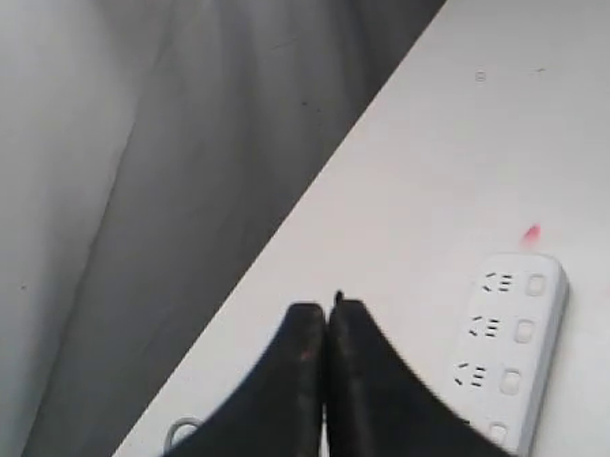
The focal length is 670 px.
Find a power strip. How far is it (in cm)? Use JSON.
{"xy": [511, 351], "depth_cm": 51.8}
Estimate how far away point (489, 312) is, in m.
0.550
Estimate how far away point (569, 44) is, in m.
0.772
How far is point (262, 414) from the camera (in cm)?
7.8
